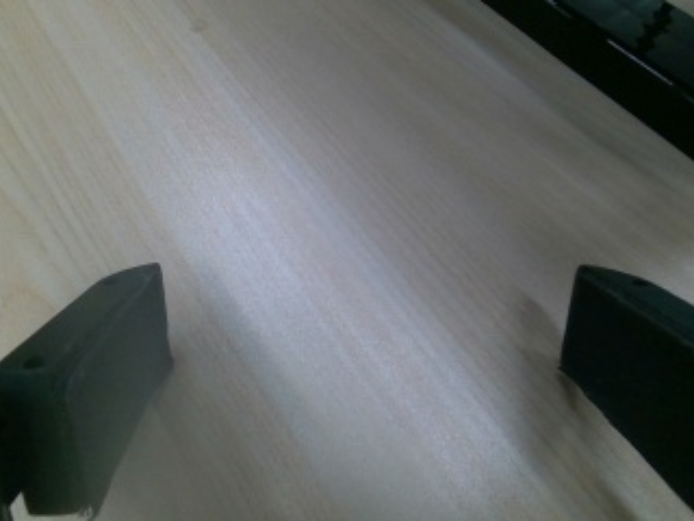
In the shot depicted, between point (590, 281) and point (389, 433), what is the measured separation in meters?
0.047

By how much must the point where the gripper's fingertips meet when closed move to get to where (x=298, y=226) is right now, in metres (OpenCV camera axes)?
(-0.015, -0.017, 0.004)

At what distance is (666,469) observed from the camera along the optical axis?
0.235 ft

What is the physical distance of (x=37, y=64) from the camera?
0.463ft

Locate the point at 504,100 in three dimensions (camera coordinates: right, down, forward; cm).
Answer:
(4.5, -4.6, 13.9)

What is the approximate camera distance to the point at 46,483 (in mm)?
57

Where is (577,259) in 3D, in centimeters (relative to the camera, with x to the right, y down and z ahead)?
(5.5, 0.0, 11.5)

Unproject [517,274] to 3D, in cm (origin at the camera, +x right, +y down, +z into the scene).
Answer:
(4.0, 0.3, 11.2)

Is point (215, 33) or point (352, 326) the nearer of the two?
point (352, 326)

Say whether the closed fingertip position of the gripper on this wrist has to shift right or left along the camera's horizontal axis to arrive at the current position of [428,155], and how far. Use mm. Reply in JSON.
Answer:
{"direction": "right", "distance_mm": 19}

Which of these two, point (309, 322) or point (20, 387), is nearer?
point (20, 387)

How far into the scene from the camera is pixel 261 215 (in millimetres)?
118

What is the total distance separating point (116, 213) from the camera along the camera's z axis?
4.57 inches

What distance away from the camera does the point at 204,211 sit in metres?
0.118

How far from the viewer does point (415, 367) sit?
0.101m

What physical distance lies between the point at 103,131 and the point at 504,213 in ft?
0.366

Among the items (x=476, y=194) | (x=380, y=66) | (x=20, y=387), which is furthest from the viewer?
(x=380, y=66)

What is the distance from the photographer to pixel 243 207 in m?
0.119

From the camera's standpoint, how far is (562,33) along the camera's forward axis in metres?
0.143

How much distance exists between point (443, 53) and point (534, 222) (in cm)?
6.4

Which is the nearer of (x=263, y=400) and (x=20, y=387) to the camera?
(x=20, y=387)

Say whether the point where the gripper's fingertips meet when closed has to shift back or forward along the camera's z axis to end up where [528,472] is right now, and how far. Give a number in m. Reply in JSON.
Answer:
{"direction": "back", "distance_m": 0.020}

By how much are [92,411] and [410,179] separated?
91 millimetres

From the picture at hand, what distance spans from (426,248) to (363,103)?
0.164 ft

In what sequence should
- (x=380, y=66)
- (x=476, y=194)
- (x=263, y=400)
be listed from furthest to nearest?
(x=380, y=66)
(x=476, y=194)
(x=263, y=400)

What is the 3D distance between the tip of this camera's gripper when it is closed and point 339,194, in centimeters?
2.7

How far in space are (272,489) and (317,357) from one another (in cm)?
2.7
